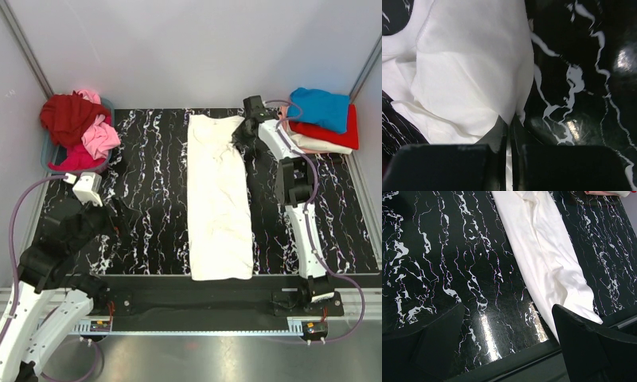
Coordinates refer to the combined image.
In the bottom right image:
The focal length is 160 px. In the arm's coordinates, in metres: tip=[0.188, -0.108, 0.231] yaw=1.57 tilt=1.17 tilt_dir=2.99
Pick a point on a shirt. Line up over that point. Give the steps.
Shirt: at (549, 258)
Going straight down, the gripper lands at: (474, 321)
Offset right in the picture ≈ 0.205 m
Offset up in the picture ≈ 0.189 m
Picture right, in the arm's axes = (cos(yaw), sin(yaw)) = (cos(1.57), sin(1.57)) = (0.001, 1.000)
Picture up, in the arm's axes = (-sin(yaw), cos(yaw)) = (-1.000, 0.001)
Move = offset right × picture right + offset up × picture up = 0.205 × (0.001, 1.000) + 0.189 × (-1.000, 0.001) = (-0.189, 0.205) m
Target = tip + move = (0.188, -0.108) + (-0.189, 0.205) = (-0.001, 0.097) m
Length of the move = √((-0.189)² + 0.205²) = 0.279 m
Lined up to begin with (within 0.02 m)? 0.279 ≥ 0.02, so no
